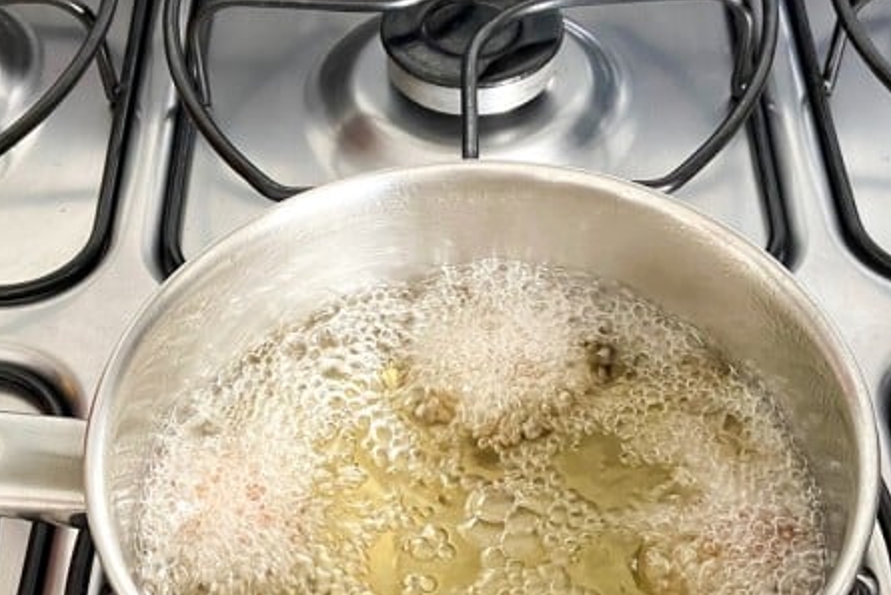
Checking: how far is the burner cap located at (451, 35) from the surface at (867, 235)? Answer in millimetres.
140 millimetres.
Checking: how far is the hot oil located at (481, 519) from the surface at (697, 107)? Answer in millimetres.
187 millimetres.
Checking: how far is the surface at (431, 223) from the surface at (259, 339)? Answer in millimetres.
54 millimetres.
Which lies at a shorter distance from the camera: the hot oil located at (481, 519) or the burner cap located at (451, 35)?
The hot oil.
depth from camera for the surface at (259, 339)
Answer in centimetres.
55.5 centimetres.
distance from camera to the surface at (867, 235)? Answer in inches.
24.3 inches.
